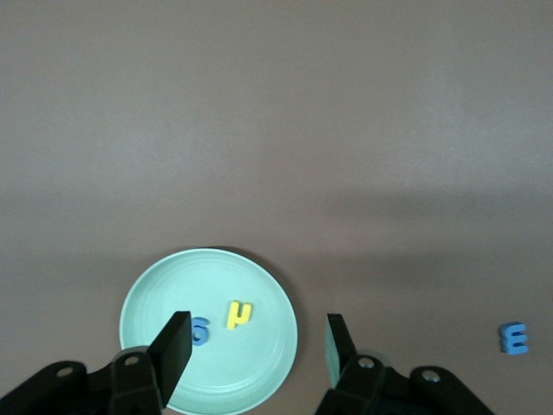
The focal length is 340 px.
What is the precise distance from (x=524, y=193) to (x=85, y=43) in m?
0.522

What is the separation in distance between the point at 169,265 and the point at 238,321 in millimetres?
101

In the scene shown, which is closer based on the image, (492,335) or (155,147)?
(155,147)

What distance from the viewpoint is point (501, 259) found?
15.35 inches

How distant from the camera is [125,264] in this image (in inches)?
15.41

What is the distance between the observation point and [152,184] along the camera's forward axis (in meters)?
0.381

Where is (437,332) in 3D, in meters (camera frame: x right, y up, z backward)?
(0.190, -0.146, -0.400)

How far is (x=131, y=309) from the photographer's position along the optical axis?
0.378 metres

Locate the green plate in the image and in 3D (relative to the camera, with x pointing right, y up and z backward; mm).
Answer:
(217,277), at (-72, -76, -388)

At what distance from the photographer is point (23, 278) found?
39.3 cm

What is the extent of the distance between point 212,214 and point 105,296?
16.3 centimetres

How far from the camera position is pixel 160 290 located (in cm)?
38.8

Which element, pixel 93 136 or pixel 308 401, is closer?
pixel 93 136

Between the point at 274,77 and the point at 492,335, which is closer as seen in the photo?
the point at 274,77

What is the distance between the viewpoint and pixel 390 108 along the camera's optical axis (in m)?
0.371

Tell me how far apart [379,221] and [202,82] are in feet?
0.830

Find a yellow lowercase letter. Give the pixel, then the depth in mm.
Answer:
(239,314), 391 mm

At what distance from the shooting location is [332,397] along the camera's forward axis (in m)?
0.088

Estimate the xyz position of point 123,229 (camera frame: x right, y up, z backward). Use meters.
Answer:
(-0.181, -0.021, -0.387)
